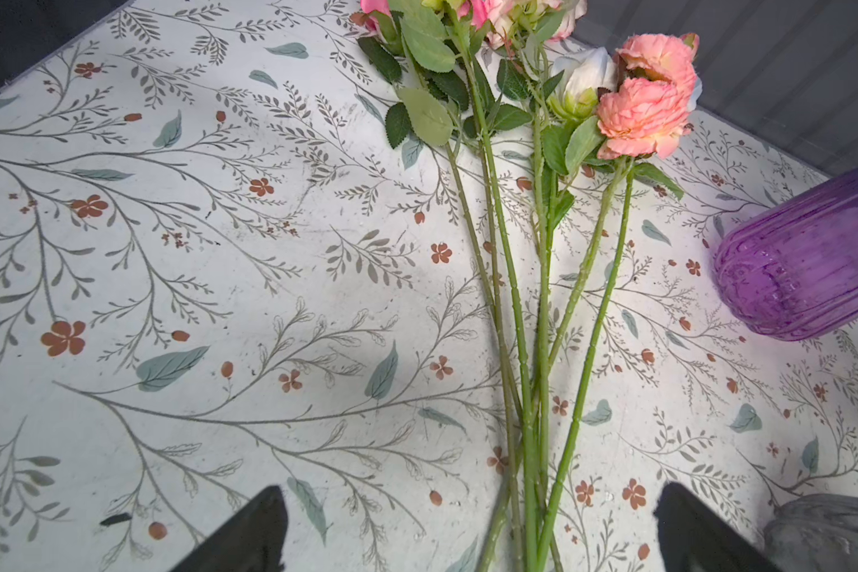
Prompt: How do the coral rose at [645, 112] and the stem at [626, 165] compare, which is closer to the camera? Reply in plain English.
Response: The coral rose is the nearer one.

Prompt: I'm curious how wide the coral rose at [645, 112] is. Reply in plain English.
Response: I'd estimate 66 mm.

